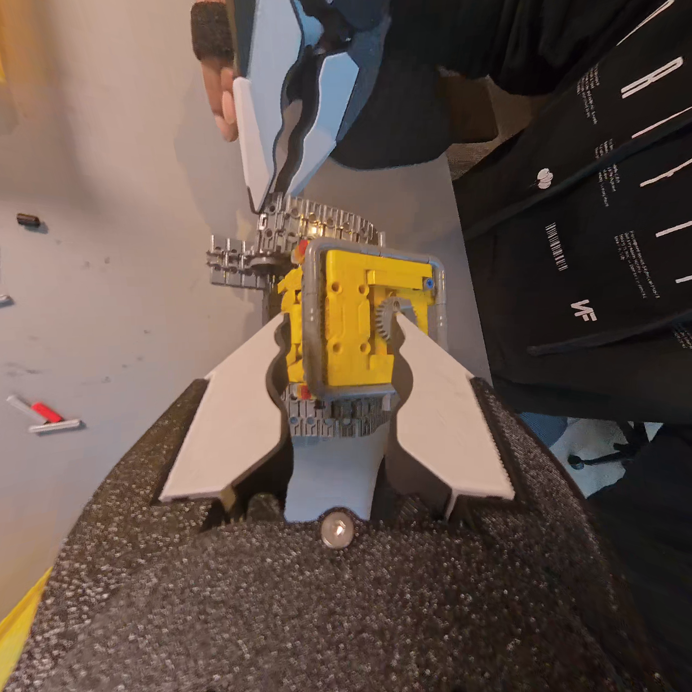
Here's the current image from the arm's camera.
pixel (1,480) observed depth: 17.5 cm.
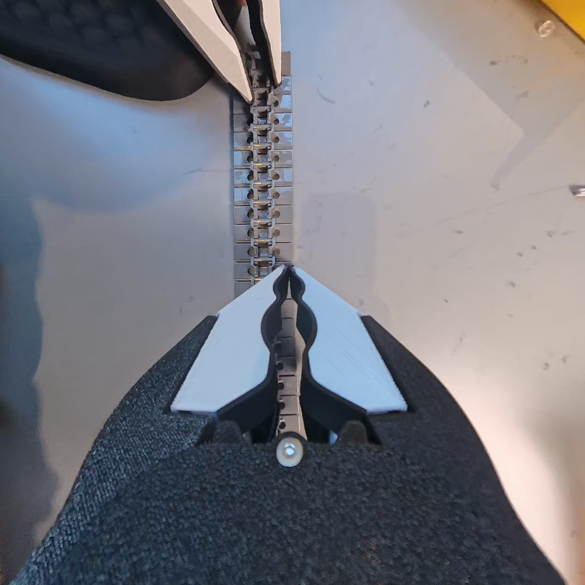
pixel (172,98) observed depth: 16.1 cm.
